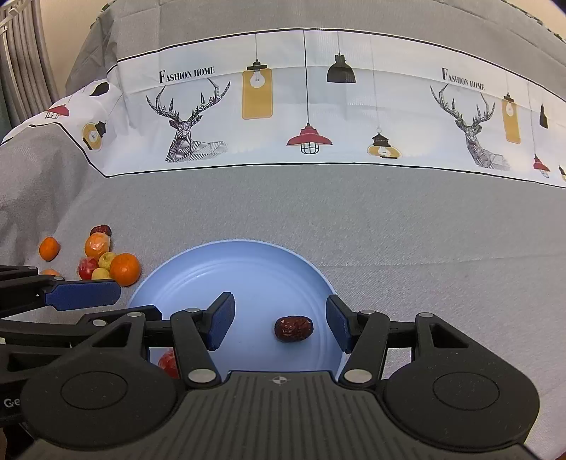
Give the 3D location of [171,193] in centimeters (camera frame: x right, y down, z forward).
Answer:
(-17.1, -6.9, 38.8)

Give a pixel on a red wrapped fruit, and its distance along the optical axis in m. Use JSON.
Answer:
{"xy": [168, 364], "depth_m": 0.162}

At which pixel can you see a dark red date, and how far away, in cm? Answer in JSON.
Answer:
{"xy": [293, 329], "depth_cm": 20.9}

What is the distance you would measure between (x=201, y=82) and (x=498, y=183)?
639 mm

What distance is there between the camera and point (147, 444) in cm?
3.1

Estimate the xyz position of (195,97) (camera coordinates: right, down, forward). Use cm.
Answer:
(-18.0, -29.7, 48.5)

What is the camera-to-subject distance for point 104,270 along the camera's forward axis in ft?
0.855

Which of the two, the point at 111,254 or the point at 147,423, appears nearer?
the point at 147,423

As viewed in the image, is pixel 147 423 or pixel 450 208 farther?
pixel 450 208

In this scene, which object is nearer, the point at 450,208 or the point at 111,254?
the point at 111,254

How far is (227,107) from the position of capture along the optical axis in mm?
481

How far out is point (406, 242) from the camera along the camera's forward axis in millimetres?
292

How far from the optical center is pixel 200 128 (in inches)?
19.22

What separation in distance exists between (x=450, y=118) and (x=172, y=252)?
1.915ft

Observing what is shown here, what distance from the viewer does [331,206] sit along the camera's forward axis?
34.6 cm

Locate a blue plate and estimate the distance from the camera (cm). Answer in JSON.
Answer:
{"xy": [247, 276], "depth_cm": 26.4}

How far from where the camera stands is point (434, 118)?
445 mm

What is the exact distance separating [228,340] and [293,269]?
0.091 m

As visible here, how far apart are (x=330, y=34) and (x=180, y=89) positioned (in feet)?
1.103

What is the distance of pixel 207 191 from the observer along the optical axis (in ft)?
1.264
